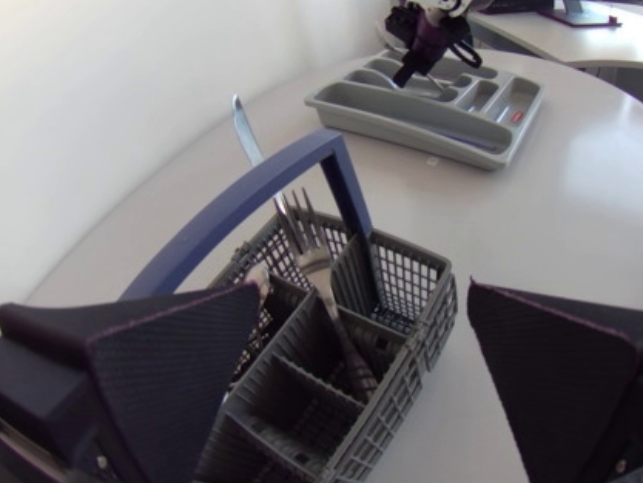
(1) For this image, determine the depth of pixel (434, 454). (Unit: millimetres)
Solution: 237 millimetres.
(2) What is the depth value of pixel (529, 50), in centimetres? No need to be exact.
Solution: 75 centimetres.
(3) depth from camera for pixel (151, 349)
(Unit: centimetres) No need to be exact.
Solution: 6 centimetres.
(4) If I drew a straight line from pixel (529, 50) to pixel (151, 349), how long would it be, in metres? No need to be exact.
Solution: 1.08 metres.
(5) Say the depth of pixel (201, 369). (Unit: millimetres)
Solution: 76 millimetres.
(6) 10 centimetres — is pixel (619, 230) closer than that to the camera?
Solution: No.
